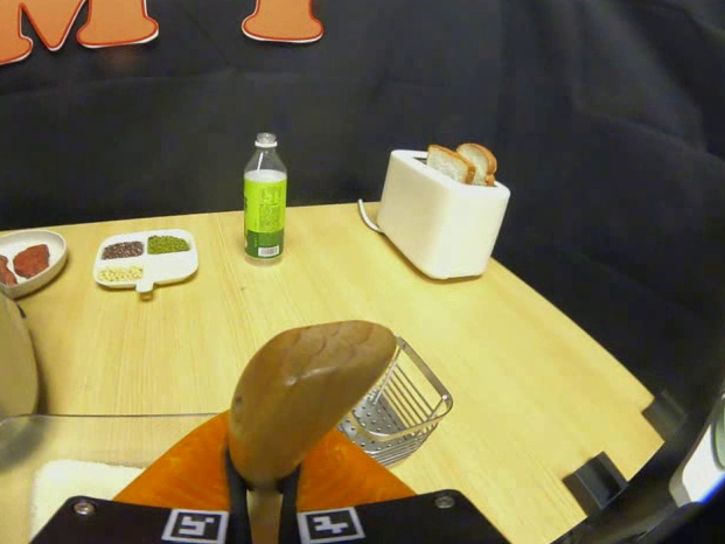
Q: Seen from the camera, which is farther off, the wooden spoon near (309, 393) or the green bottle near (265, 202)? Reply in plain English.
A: The more distant is the green bottle.
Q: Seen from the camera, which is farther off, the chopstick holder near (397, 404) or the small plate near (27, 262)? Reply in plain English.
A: The more distant is the small plate.
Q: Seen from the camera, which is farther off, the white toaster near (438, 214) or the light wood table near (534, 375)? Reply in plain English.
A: The more distant is the white toaster.
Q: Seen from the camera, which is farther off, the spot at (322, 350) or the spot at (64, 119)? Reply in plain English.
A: The more distant is the spot at (64, 119).
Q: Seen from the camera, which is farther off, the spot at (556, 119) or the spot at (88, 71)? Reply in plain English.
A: The more distant is the spot at (556, 119).
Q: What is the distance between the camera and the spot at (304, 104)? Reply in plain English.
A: About 65.6 cm from the camera.
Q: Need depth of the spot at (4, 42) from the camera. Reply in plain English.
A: The camera is 29.7 cm from the spot at (4, 42).
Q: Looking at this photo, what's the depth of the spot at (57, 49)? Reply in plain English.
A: The camera is 37.1 cm from the spot at (57, 49).
